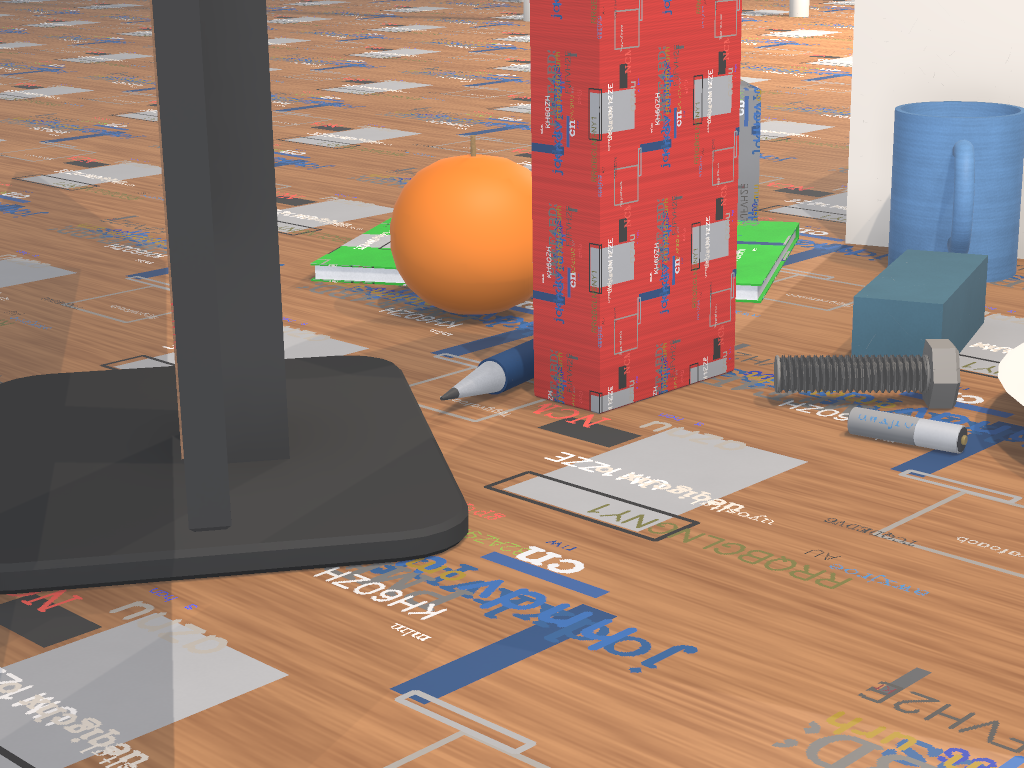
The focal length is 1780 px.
Q: Which has more distance from the camera: the bolt near (877, 373) or the mug near (958, 181)?
A: mug
Q: What's the distance between the block near (920, 303) and the bolt near (877, 373) (cm)? Number only.
A: 5.4
Q: Identify whichever of the battery near (907, 430) and the surface at (847, 325) lies farther from the camera.
A: surface at (847, 325)
Q: What depth does the camera see the block near (920, 303) at (cm)? Number only.
A: 74.5
Q: Tell me by how much the surface at (581, 146) is farther from the camera than the surface at (201, 706). Give it in cm. Number only.
A: 21.9
